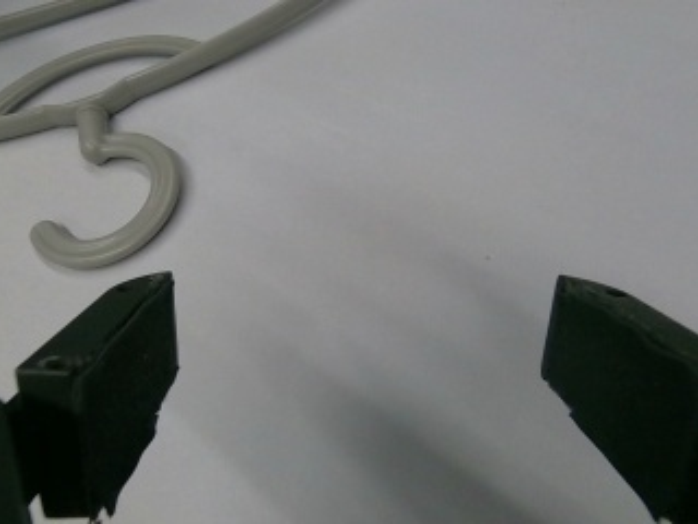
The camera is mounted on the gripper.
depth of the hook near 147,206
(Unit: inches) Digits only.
7.2
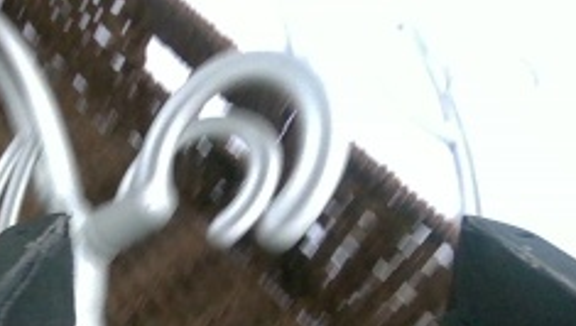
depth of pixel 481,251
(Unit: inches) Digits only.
3.7
